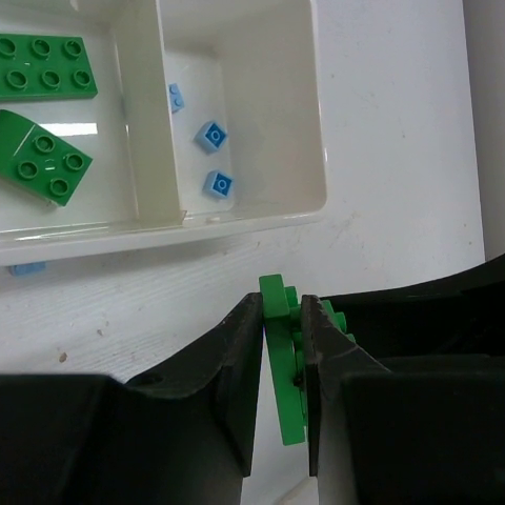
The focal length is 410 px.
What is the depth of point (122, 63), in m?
0.249
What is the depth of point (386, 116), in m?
0.448
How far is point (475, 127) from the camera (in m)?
0.599
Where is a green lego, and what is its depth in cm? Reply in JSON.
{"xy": [15, 149], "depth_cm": 20.6}
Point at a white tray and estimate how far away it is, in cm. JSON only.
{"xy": [240, 58], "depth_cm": 28.7}
